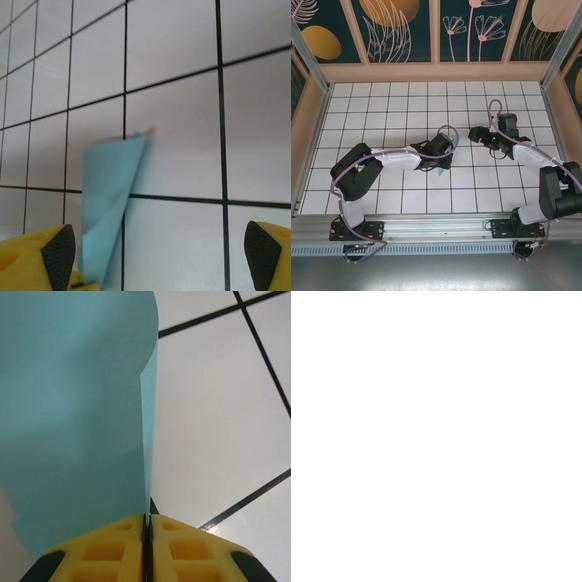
- From where this photo was taken, how far away is the curled sheet near (106, 201)?
- ~23.8 centimetres.
- Tell me how far into the scene the surface at (218, 19) sits, measured from the camera.
- ~18.3 centimetres.
- What's the extra depth of the surface at (60, 41) beyond the surface at (260, 261)?
- ~25.5 centimetres.
- Give me the depth of the surface at (41, 15).
- ~37.6 centimetres.
- I want the one farther from the camera, the surface at (73, 132) or the surface at (139, 247).
- The surface at (73, 132).
- Camera distance of the surface at (109, 103)?
- ~25.5 centimetres.
